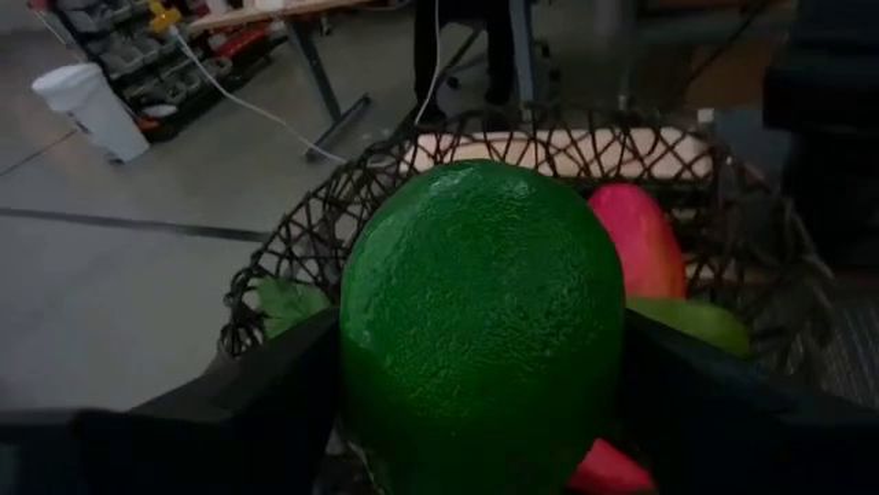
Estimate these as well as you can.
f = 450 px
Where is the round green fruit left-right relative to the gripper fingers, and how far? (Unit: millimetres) Left 3 millimetres.
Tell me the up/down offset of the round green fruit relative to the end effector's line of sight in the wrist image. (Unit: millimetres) Up 16 millimetres.
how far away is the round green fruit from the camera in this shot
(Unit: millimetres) Around 80 millimetres.
